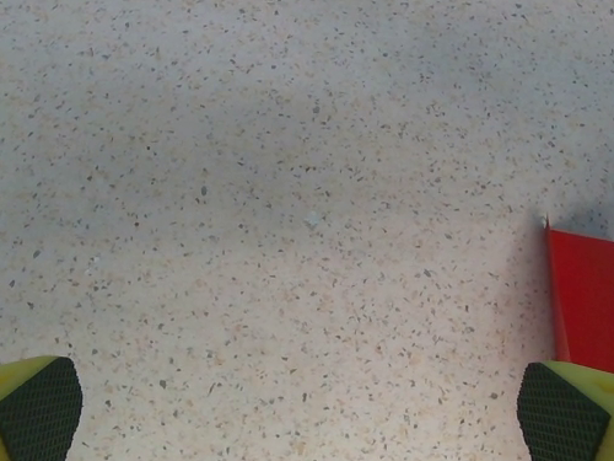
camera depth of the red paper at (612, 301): 0.27 meters.
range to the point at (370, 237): 0.28 meters.
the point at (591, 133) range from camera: 0.32 meters.
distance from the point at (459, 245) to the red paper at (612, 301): 0.09 meters.
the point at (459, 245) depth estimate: 0.28 meters.
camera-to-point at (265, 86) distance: 0.29 meters.
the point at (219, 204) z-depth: 0.27 meters.
